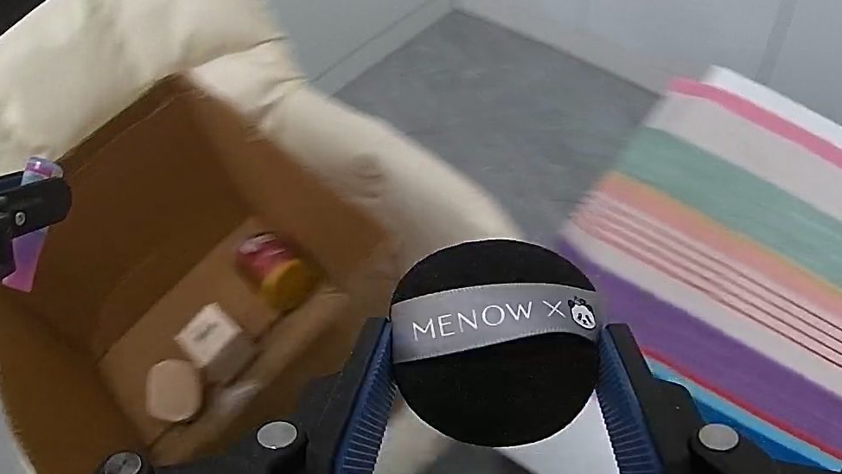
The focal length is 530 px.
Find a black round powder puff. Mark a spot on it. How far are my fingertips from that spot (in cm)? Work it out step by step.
Where the fingertips would meet: at (493, 349), depth ≈ 12.9 cm
Black round powder puff: at (498, 388), depth ≈ 11.8 cm
Forward = object depth - fingertip depth = 11.8 - 12.9 = -1.1 cm
Right of the fingertips ≈ 0.1 cm
Down from the fingertips ≈ 0.7 cm
Total distance = sqrt(forward^2 + right^2 + down^2) = sqrt((-1.1)^2 + 0.1^2 + 0.7^2) = 1.3 cm
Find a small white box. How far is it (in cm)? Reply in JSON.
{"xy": [213, 336], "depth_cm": 42.5}
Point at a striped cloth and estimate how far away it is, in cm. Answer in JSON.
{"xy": [818, 276], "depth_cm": 44.8}
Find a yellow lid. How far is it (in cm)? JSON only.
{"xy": [289, 283], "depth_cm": 47.1}
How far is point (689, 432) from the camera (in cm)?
8.1
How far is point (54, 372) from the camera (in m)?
0.332
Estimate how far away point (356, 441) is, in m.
0.086
